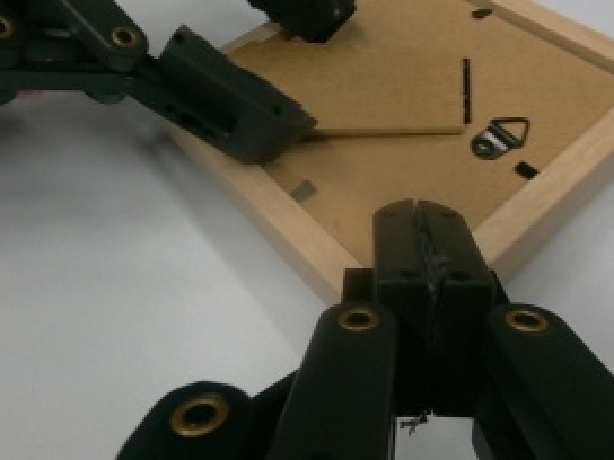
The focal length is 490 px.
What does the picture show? Black robot grippers are working around the back of a light wooden frame with a brown board, lying on a pale surface.
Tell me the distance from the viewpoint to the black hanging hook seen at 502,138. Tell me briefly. 13.2 cm, roughly.
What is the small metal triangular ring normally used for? Hanging something on a wall
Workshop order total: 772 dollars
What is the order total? 772 dollars
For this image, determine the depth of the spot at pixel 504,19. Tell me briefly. Roughly 16.1 cm.
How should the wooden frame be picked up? Grip it firmly by its wooden edges and avoid pressing on the thin board.
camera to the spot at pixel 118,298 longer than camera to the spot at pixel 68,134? no
